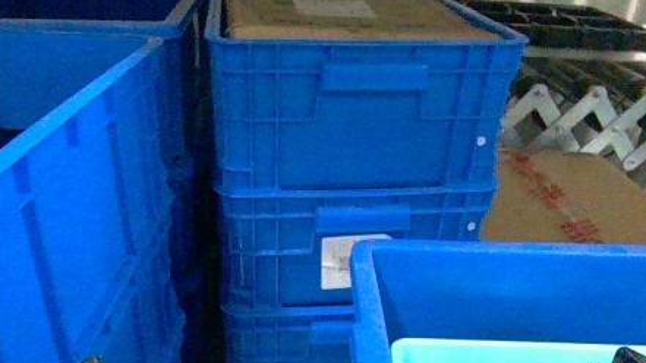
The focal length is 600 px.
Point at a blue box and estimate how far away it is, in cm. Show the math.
Location: (330, 114)
Edge pixels: (213, 89), (505, 102)
Span in the image = √((505 - 213)² + (102 - 89)²) = 292 px
True span ≈ 30.0 cm
Distance from the camera = focal length × true span / span in the image = 600 × 30.0 / 292 = 61.6 cm
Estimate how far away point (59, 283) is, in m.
0.37
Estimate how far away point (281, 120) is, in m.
0.59
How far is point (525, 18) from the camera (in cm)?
124.1
